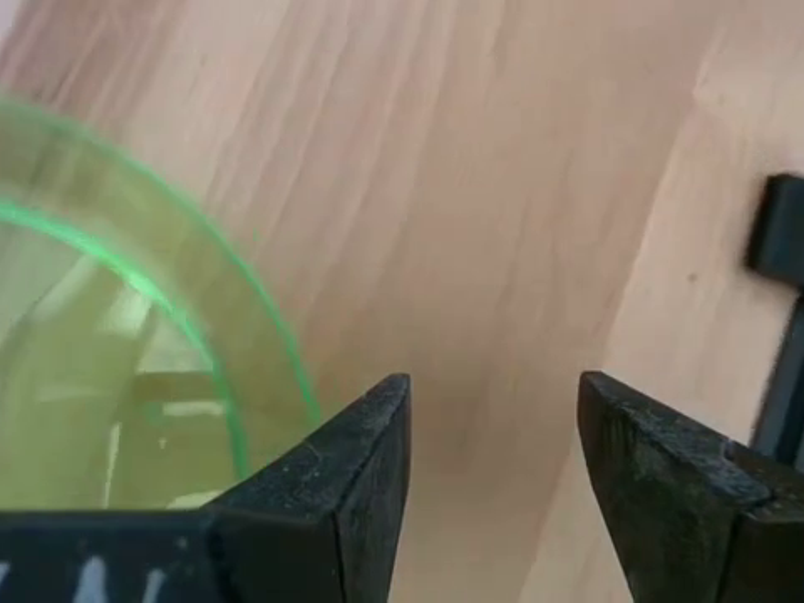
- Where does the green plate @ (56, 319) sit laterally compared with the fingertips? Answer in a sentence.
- My estimate is 87 mm left.
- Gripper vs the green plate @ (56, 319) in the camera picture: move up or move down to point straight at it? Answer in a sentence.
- It has to go up to point at the green plate @ (56, 319).
